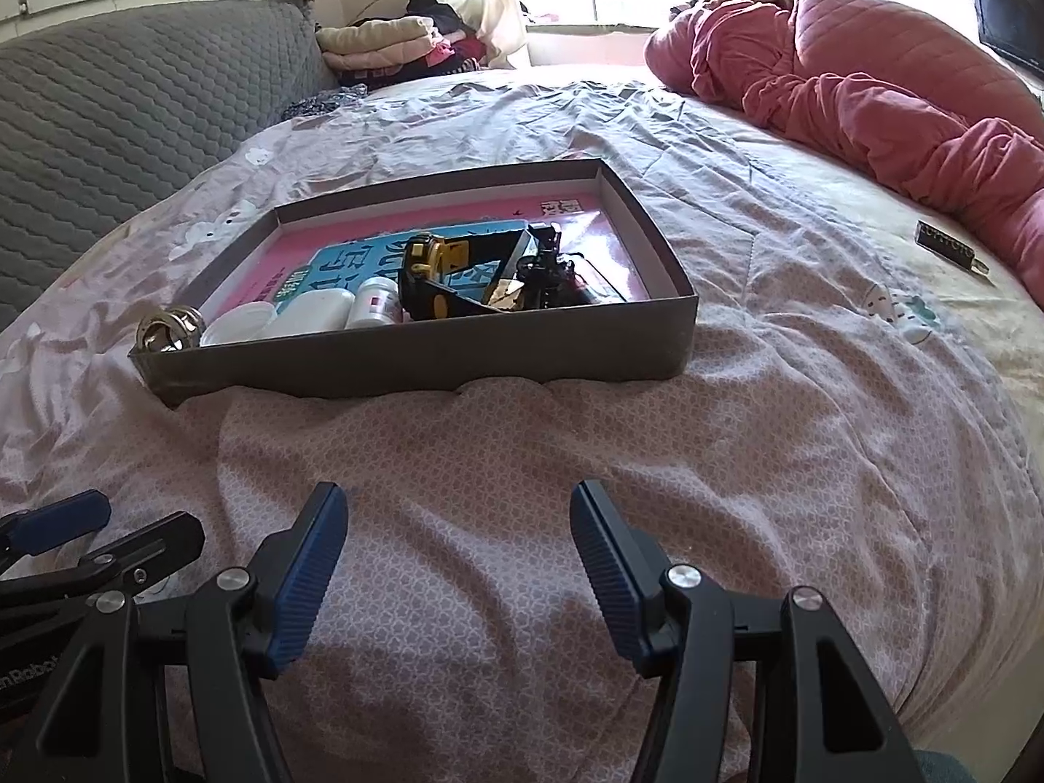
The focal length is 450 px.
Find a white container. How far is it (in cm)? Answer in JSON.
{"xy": [379, 302], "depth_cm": 20.7}
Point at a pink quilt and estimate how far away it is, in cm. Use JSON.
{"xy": [771, 59], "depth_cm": 54.0}
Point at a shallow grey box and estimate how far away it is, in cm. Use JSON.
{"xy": [638, 339], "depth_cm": 17.5}
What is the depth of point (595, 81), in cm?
86.2
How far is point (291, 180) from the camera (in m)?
0.552
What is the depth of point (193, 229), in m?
0.484
